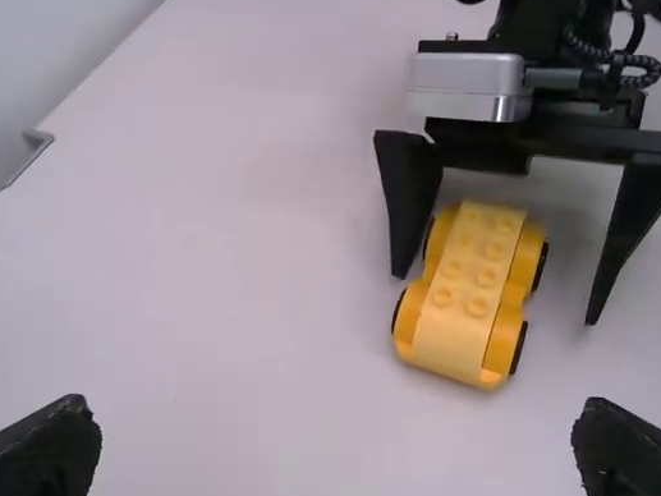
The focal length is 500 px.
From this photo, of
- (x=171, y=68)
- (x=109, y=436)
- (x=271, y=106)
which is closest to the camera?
(x=109, y=436)

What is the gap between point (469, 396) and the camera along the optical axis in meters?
0.242

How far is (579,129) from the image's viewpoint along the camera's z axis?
215 mm

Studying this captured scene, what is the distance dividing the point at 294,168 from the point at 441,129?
0.383ft

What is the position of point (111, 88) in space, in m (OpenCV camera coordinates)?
(-0.198, -0.144, 0.448)

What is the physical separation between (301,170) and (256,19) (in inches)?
8.39

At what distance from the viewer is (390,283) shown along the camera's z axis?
285 millimetres

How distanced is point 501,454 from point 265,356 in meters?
0.127

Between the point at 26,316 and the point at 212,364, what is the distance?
136 millimetres

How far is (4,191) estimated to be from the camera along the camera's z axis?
0.390 m

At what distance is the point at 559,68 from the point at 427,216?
0.117 metres

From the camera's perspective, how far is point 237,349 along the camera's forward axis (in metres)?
0.277

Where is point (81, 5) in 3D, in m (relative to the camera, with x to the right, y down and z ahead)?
(-0.236, -0.230, 0.467)

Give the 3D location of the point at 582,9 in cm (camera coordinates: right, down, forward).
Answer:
(10.6, -10.1, 20.8)

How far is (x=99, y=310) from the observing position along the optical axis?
0.308 m

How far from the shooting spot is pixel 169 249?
326 millimetres

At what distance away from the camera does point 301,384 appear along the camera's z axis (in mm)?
259

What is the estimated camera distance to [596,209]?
0.956 ft

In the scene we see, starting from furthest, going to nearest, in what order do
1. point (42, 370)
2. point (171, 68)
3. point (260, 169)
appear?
point (171, 68)
point (260, 169)
point (42, 370)

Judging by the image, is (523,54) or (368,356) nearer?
(523,54)

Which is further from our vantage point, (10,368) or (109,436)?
(10,368)

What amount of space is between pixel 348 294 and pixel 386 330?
3.1cm

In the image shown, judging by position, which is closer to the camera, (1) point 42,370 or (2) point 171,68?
(1) point 42,370
